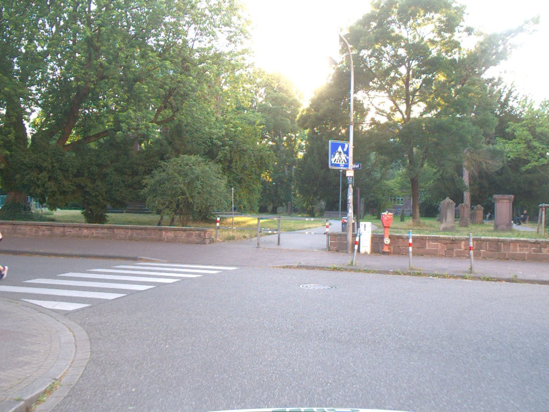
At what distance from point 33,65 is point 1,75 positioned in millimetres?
2130

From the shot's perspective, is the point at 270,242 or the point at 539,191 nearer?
the point at 270,242

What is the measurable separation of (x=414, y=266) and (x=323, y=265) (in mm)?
2325

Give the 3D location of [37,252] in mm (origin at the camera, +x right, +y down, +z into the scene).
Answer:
(-7537, 1423, 17829)

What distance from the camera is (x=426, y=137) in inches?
1211

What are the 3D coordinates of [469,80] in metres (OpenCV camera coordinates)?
(12.80, -7.86, 36.10)

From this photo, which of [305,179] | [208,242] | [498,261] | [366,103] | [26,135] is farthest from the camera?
[305,179]

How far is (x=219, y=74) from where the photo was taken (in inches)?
835

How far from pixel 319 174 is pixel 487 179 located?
1695cm

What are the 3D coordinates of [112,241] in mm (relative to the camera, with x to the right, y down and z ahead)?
(-5657, 1193, 19479)

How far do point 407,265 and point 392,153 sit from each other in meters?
19.4

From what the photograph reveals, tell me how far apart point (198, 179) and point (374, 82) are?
626 inches

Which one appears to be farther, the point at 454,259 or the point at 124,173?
the point at 124,173

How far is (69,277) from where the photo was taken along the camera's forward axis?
11.7 m

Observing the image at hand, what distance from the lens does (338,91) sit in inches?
1325

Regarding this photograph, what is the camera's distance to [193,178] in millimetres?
21319

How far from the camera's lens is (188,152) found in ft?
77.5

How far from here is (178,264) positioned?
46.7ft

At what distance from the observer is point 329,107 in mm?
32983

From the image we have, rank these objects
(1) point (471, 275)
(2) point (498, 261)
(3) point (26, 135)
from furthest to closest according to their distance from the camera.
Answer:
1. (3) point (26, 135)
2. (2) point (498, 261)
3. (1) point (471, 275)

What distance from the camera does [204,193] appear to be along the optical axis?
68.8ft

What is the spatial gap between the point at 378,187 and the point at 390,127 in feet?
91.8

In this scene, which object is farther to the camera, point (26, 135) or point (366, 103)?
point (366, 103)
